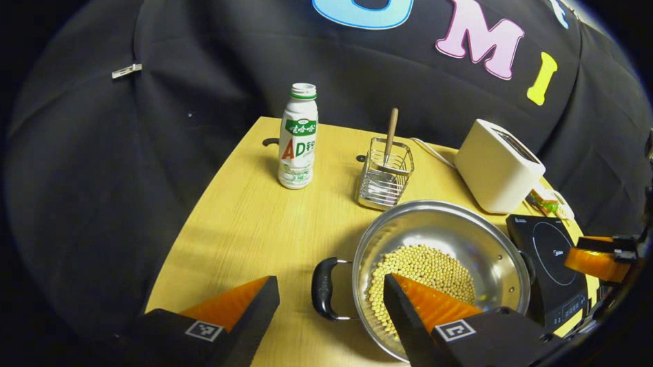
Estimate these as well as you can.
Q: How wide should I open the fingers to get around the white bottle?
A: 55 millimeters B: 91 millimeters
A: A
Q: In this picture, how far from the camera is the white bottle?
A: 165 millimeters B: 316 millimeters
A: B
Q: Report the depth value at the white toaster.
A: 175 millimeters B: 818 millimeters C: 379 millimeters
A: C
